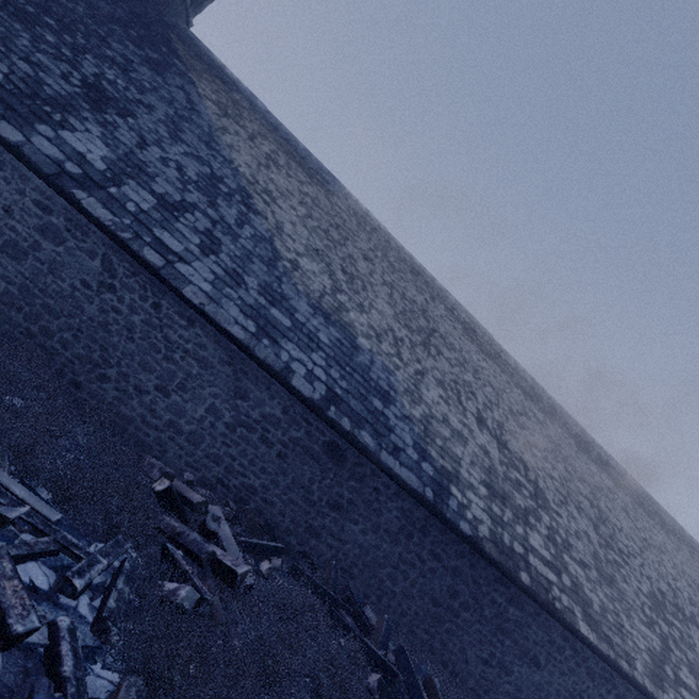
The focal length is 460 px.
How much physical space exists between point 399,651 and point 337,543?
2.22 m

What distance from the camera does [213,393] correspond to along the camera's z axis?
8.98m

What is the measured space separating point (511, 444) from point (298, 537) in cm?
755

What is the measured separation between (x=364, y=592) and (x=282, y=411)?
4.19 meters

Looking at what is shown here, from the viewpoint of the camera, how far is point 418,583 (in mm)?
10356

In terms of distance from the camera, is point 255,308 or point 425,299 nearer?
point 255,308

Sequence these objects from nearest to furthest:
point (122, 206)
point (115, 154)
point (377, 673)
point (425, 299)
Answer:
point (377, 673) < point (122, 206) < point (115, 154) < point (425, 299)

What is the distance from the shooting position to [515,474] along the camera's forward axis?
43.6ft

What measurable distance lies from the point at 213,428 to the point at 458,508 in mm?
5672

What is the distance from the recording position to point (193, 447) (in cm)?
896

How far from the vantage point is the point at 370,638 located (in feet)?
27.8

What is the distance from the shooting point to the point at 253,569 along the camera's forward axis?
7577 millimetres

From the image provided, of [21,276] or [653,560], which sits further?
[653,560]

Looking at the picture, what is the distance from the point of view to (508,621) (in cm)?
1101

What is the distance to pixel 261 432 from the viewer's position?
927cm

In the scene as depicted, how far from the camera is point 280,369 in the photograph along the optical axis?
360 inches

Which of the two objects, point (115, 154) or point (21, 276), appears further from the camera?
point (115, 154)

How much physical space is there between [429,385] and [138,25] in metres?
12.8

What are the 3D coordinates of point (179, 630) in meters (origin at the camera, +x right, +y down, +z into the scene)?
(-1.68, 2.76, 4.91)

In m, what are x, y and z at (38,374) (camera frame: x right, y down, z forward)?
(-4.88, 0.36, 7.47)

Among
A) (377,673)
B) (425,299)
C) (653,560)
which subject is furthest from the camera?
(653,560)

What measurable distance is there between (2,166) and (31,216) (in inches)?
37.4

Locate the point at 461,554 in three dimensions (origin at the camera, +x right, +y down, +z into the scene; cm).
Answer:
(250, 447, 1060)
